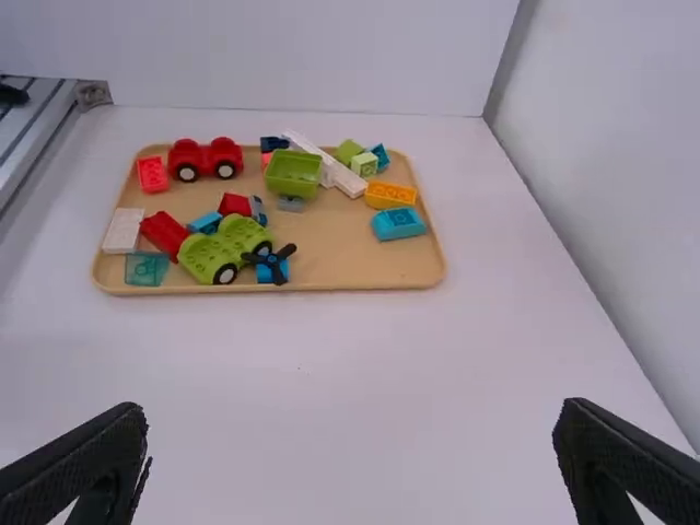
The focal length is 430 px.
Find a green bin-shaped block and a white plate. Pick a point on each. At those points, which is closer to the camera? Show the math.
Green bin-shaped block: at (294, 173), depth ≈ 54.9 cm
White plate: at (124, 230), depth ≈ 47.0 cm
Compare the depths: 47.0 < 54.9
Closer to the camera: white plate
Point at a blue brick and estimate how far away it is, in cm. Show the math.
Location: (398, 223)
Edge pixels: (372, 227), (422, 220)
Apparent span = sqrt((422 - 372)^2 + (227 - 220)^2) = 50 px
Actual span ≈ 6.2 cm
Depth = focal length * actual span / apparent span = 430 * 6.2 / 50 = 53.3 cm
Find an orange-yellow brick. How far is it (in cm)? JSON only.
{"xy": [392, 194], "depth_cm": 55.3}
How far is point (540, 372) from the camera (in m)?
0.423
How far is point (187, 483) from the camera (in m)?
0.321
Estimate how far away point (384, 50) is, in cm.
67.4
